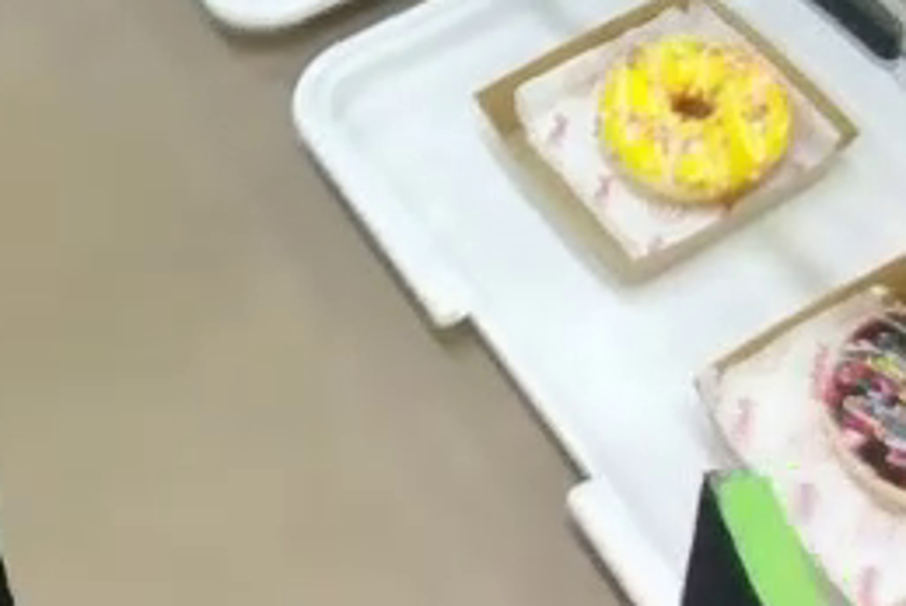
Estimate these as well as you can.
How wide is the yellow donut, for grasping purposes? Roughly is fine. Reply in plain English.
9 centimeters or so.
